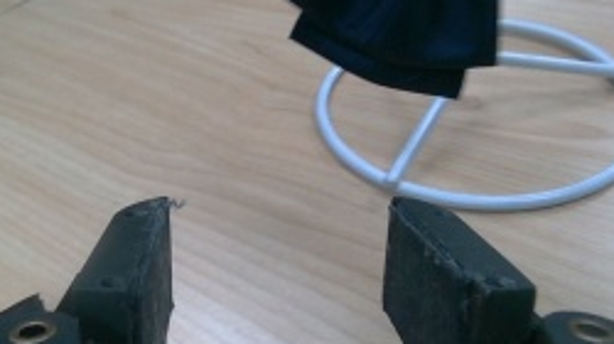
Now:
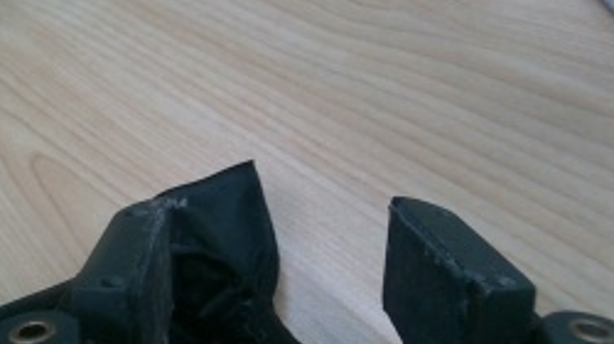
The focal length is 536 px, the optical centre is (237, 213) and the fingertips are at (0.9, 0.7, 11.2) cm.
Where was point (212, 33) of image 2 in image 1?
[38, 180]
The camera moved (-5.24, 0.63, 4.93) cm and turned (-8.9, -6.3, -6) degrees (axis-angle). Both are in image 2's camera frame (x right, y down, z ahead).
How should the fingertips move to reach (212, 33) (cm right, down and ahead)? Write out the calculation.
Match in image 1: (38, 180)
Lens distortion: small
With the camera's turn undone = (38, 180) rotated by (8.9, 6.3, 6) degrees = (107, 80)
Parallax in x = 107 - 212 = -105 px
Pixels from centre = 107 - 237 = -130 px
Depth = (focal length · move right - pixels from centre · move ahead) / parallax = (536 · (-5.24) - (-130) · 4.93) / (-105) = (-2808.64 - (-640.9)) / (-105) = -2167.74 / (-105) = 20.6 cm
Right of the camera = (x - centre x) · depth / focal length = (212 - 237) · 20.6 / 536 = -1.0 cm
Down from the camera = (y - centre y) · depth / focal length = (33 - 213) · 20.6 / 536 = -6.9 cm
From the fingertips = (right, down, depth) - fingertips = (-1.0, -6.9, 20.6) - (0.9, 0.7, 11.2) = (-1.9, -7.6, 9.4) cm
Between the fingers? no
